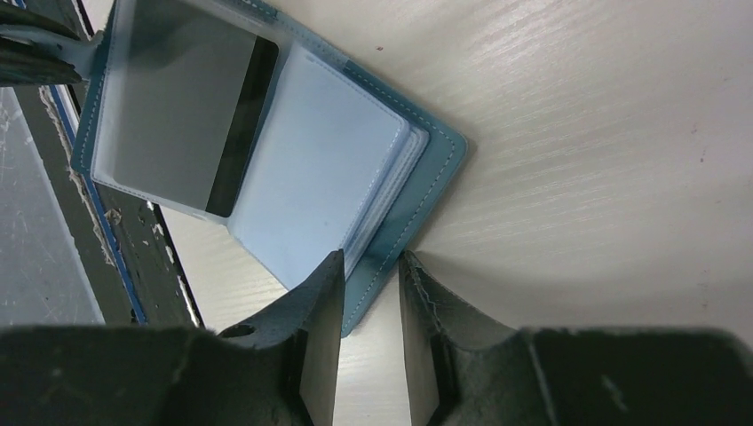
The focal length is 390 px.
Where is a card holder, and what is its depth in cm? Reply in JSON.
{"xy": [349, 161], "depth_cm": 14.7}
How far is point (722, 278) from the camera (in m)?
0.105
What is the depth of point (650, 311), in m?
0.115
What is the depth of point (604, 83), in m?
0.109
